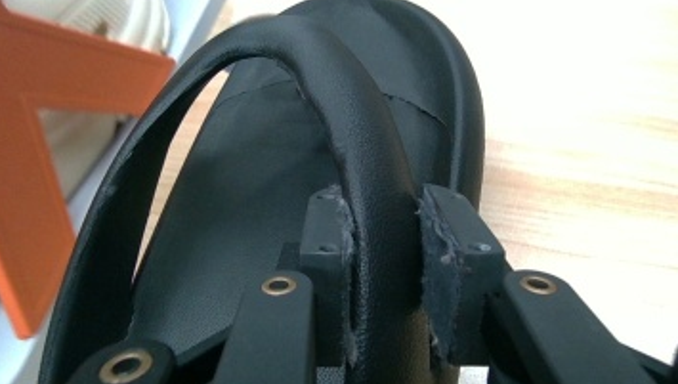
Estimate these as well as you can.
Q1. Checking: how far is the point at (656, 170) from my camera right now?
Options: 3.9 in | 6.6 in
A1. 6.6 in

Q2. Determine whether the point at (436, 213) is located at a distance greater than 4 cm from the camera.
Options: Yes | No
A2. Yes

